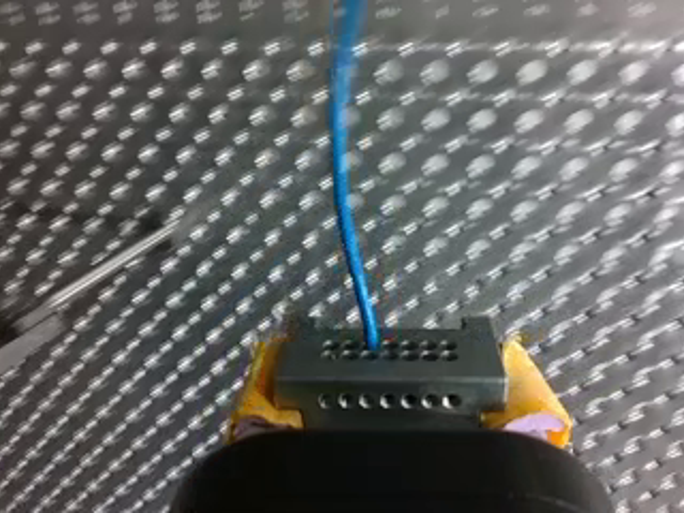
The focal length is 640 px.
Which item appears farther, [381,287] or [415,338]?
[381,287]

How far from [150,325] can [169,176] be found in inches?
3.50

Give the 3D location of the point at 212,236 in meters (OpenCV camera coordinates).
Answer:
(-0.065, -0.010, 0.328)

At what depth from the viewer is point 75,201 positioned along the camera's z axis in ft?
1.117

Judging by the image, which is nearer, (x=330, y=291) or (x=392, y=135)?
(x=392, y=135)

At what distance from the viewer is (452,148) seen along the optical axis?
0.282m

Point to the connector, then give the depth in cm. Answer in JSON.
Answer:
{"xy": [390, 370], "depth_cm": 11.3}

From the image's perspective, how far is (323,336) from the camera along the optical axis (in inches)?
4.93

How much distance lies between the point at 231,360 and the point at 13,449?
178 mm

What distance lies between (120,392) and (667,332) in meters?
0.296

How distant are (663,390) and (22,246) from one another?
13.28 inches

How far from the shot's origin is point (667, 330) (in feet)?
0.938

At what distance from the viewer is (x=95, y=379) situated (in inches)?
15.16

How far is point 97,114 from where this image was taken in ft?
1.049

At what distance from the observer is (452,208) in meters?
0.291

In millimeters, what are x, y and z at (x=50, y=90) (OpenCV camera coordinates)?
(-140, -79, 322)

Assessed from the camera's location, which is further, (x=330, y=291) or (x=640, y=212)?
(x=330, y=291)

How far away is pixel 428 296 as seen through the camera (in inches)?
12.19
